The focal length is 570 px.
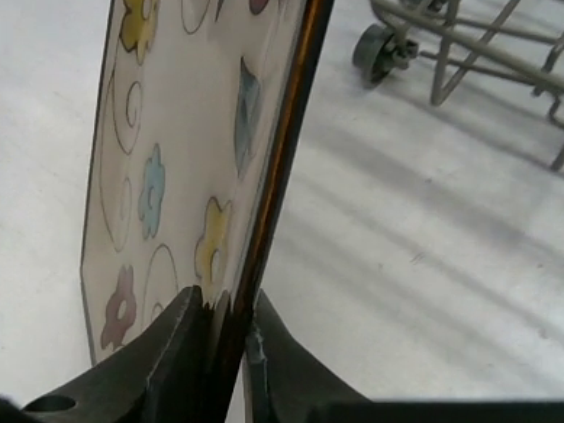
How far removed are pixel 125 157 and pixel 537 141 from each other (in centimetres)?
21.5

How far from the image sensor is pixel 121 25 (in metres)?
0.24

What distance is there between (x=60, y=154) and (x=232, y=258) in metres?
0.26

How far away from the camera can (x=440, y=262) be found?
0.29m

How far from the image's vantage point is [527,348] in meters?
0.27

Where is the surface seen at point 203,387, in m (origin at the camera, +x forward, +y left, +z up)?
(0.119, 0.017, -0.038)

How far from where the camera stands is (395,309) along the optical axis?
28.0 centimetres

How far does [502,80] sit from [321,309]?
0.17 meters

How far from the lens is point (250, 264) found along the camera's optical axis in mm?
115

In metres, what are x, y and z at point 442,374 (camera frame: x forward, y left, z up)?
(0.264, -0.074, -0.076)

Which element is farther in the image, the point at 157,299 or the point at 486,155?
the point at 486,155

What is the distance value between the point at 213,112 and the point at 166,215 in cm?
4.5

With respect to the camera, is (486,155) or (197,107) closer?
(197,107)

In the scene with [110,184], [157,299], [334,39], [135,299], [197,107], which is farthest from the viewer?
[334,39]

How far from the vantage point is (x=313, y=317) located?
284mm

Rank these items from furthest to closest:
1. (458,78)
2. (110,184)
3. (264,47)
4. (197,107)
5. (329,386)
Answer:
(458,78) → (110,184) → (197,107) → (264,47) → (329,386)

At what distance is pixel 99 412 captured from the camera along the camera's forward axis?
68 millimetres

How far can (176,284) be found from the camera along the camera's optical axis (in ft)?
0.56

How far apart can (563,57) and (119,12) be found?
0.770 feet

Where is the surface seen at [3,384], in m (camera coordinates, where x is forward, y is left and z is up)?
(0.289, 0.149, -0.092)

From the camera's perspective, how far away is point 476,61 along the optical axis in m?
0.34

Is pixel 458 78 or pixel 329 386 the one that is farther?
pixel 458 78

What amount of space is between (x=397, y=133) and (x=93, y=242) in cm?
17.5
